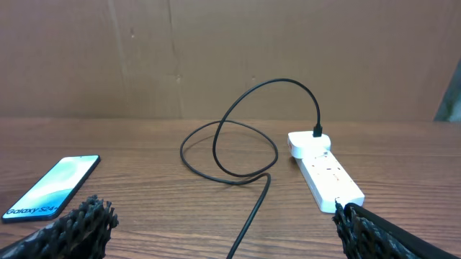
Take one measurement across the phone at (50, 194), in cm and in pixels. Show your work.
True span ≈ 15.4 cm
Edge pixels: (24, 220), (92, 155)
Span in the image = √((92 - 24)² + (220 - 155)²) = 94 px
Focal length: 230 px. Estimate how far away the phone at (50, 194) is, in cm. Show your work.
Depth = focal length · true span / span in the image = 230 · 15.4 / 94 = 37.7 cm
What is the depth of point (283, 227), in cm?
30.8
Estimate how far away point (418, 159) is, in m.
0.438
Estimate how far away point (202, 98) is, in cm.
61.5
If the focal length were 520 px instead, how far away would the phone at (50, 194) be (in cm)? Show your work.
Depth = focal length · true span / span in the image = 520 · 15.4 / 94 = 85.2 cm
